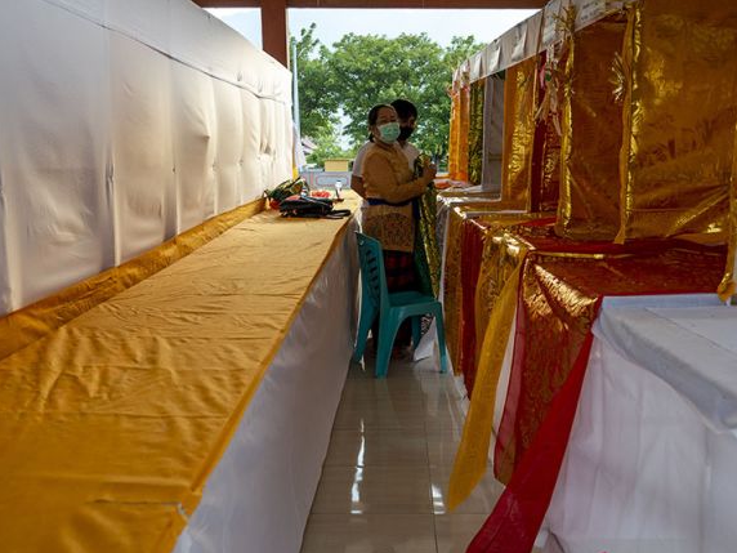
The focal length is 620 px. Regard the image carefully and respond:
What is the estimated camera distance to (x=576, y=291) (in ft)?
5.02

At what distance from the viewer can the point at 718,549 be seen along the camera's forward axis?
1129mm

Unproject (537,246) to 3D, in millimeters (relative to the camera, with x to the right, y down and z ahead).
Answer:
(564, -99, 2036)

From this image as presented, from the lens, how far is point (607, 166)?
7.71ft

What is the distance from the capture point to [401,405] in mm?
2867

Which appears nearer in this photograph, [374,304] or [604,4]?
[604,4]

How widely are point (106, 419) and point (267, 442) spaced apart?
349 mm

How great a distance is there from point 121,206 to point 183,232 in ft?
2.19

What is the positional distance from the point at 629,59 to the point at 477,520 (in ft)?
5.01

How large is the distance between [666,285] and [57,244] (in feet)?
5.22

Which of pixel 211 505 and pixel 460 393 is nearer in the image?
pixel 211 505

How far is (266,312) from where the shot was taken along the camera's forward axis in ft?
5.99

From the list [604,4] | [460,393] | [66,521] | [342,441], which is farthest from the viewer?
[460,393]

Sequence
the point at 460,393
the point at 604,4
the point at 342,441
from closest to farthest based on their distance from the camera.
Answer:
the point at 604,4 → the point at 342,441 → the point at 460,393

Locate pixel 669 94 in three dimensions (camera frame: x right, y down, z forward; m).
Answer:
(0.96, -0.58, 1.91)

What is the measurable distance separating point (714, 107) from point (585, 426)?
1165 mm

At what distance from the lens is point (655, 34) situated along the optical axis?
188 centimetres

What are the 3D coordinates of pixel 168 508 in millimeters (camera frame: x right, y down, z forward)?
(-264, 307, 854)

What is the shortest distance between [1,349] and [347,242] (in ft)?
7.51

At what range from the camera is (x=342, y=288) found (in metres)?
3.22

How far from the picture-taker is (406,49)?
1015cm

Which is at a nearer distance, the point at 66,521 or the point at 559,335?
the point at 66,521

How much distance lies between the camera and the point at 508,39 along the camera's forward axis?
3.28 meters
